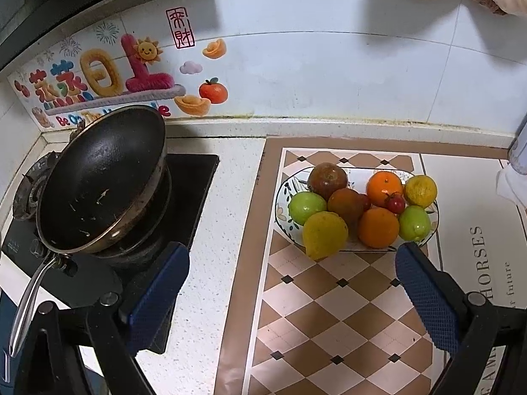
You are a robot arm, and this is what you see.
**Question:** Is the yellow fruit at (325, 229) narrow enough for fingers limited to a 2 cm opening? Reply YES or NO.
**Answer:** NO

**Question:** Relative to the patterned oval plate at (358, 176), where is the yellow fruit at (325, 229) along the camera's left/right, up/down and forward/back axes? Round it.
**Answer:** left by 8 cm, then down by 7 cm, then back by 12 cm

